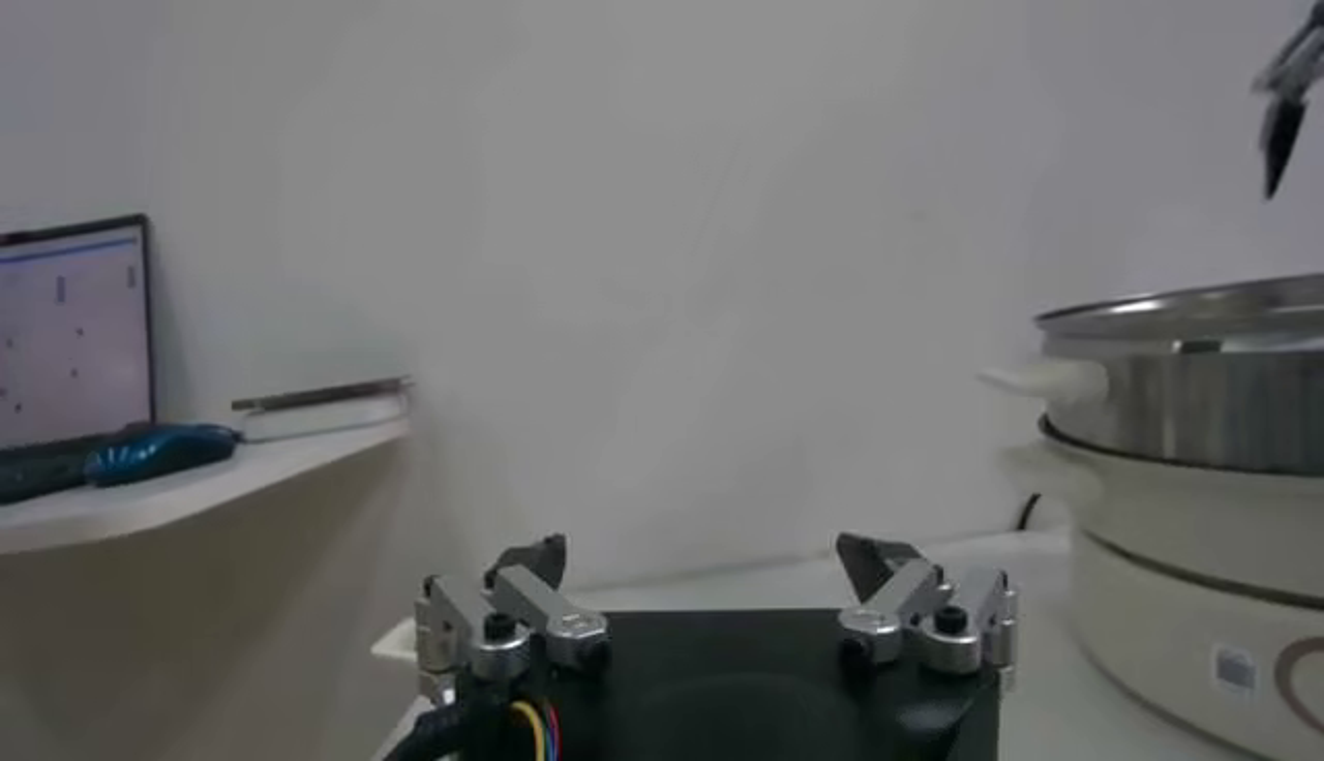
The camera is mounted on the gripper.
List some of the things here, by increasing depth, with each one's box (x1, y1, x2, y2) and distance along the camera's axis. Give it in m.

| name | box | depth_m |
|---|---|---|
| white electric steamer pot | [981, 275, 1324, 761] | 0.325 |
| blue computer mouse | [85, 424, 238, 486] | 0.451 |
| black laptop | [0, 215, 155, 505] | 0.667 |

